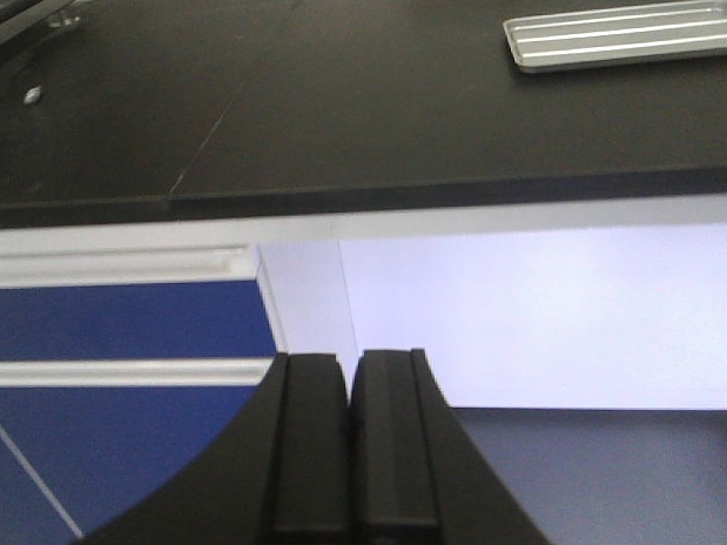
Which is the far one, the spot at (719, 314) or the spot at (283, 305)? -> the spot at (719, 314)
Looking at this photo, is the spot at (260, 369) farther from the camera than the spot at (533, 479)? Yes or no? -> no
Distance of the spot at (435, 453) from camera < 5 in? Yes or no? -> yes
